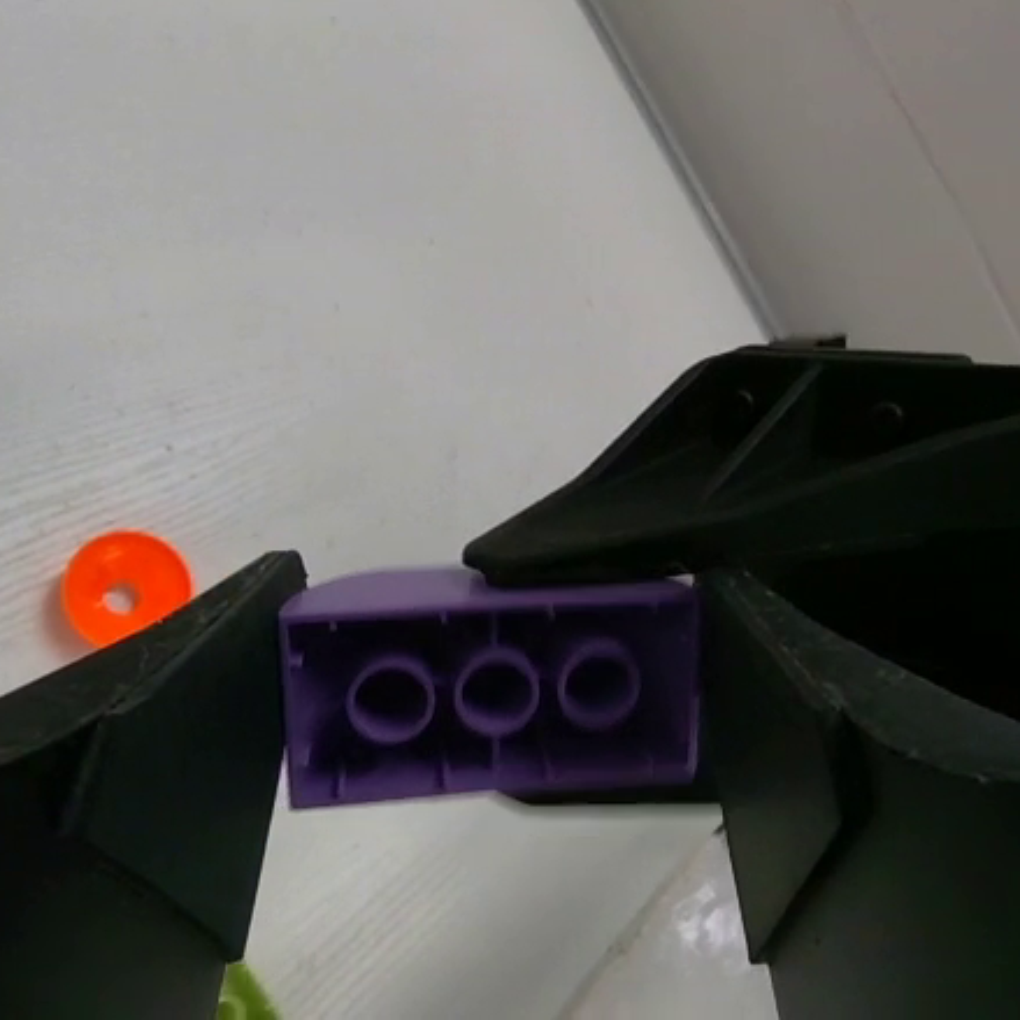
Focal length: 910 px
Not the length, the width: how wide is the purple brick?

~3.0 centimeters

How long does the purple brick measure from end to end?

~6.0 centimeters

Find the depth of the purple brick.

~13.1 centimeters

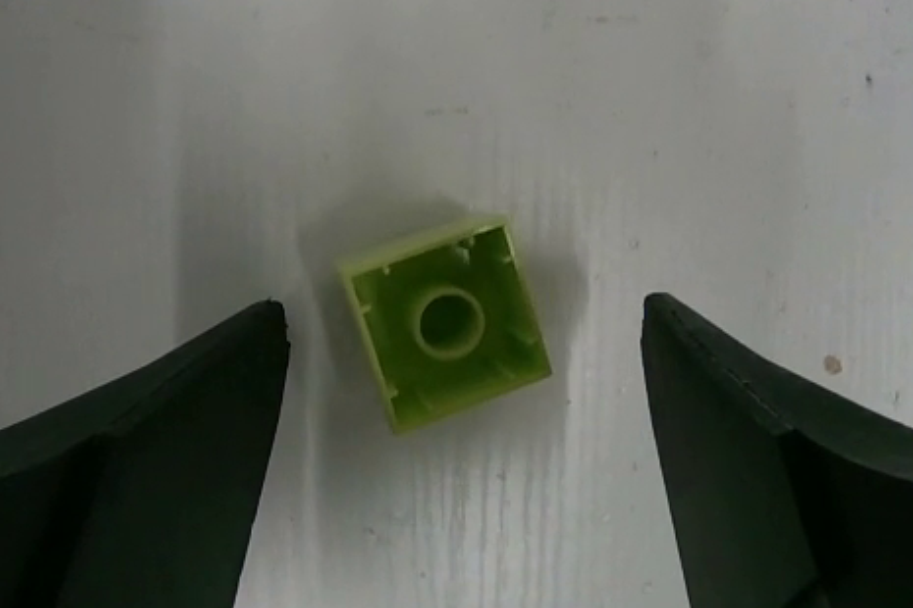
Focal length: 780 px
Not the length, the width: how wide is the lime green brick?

~3.2 centimeters

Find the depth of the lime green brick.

~15.0 centimeters

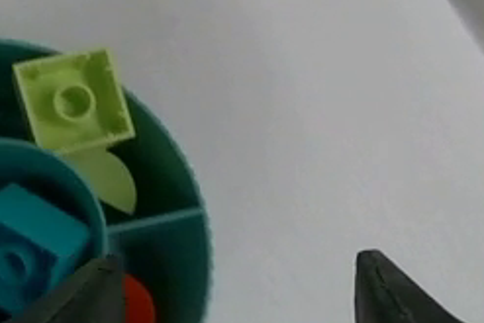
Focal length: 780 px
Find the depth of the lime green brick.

~25.7 centimeters

